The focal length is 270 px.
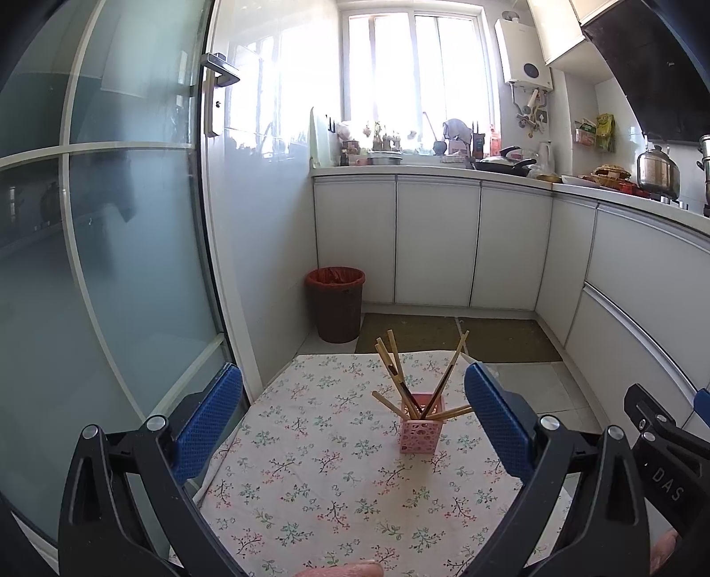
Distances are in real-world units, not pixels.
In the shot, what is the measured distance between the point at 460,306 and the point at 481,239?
1.227ft

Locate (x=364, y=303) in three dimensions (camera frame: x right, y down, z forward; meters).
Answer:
(0.048, 0.071, 1.474)

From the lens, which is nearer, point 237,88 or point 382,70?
point 237,88

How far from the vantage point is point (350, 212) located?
1.271 m

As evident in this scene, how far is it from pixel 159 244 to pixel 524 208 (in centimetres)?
138.1

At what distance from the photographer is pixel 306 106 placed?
3.419 feet

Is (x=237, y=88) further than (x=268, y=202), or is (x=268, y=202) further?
(x=268, y=202)

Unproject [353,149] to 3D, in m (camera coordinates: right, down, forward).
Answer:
(-0.011, -0.921, 1.624)

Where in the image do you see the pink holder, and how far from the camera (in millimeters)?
(423, 425), 408 millimeters

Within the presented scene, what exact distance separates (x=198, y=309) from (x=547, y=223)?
1446mm

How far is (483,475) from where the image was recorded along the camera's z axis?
0.368 meters

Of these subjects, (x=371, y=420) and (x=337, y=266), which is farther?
(x=337, y=266)

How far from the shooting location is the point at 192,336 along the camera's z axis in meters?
0.418

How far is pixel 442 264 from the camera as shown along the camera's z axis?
129.2cm

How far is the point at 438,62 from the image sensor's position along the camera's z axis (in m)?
1.372

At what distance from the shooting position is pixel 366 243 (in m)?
1.317

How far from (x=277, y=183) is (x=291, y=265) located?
345 mm

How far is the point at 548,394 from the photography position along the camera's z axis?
81.9 cm
